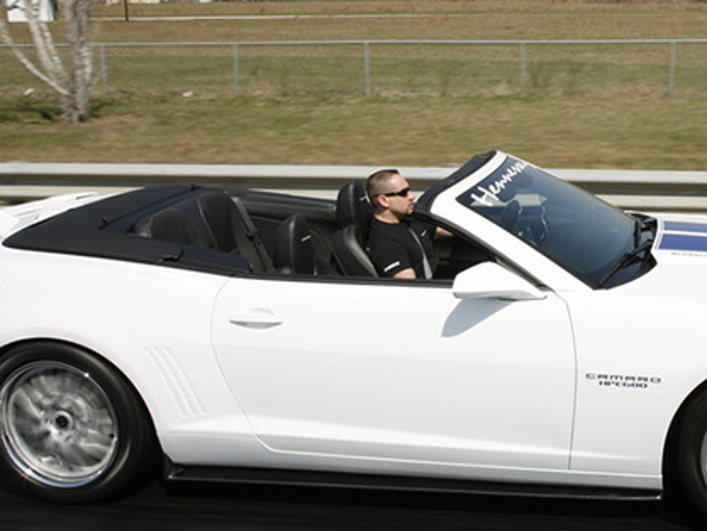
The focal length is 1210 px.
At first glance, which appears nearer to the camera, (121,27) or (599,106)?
(599,106)

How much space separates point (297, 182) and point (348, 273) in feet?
16.0

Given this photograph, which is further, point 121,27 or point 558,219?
point 121,27

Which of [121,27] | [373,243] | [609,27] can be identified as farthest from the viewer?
[121,27]

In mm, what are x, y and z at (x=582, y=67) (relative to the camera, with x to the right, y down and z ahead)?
(5777, -5023, 30228)

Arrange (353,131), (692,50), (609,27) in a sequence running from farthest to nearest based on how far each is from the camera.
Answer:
(609,27) → (692,50) → (353,131)

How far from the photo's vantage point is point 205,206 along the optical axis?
5959 millimetres

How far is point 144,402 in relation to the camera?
16.6 ft

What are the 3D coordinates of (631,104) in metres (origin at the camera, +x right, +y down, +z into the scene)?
(4.67, -2.71, 20.03)

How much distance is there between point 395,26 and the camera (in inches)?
2574

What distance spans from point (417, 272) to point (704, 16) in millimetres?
75764

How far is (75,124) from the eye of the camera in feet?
68.7

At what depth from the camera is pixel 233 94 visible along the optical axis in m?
23.9

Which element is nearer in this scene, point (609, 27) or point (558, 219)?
point (558, 219)

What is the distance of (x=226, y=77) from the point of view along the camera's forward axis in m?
31.9

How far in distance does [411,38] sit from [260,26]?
806 inches

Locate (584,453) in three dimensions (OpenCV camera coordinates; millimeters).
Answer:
(881, 721, 4571)

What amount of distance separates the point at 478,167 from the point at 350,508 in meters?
1.62

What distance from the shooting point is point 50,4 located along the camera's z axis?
22.0 m

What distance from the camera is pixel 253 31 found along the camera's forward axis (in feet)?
214

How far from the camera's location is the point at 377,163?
15.3 metres

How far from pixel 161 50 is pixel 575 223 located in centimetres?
4293

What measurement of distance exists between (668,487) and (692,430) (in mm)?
324
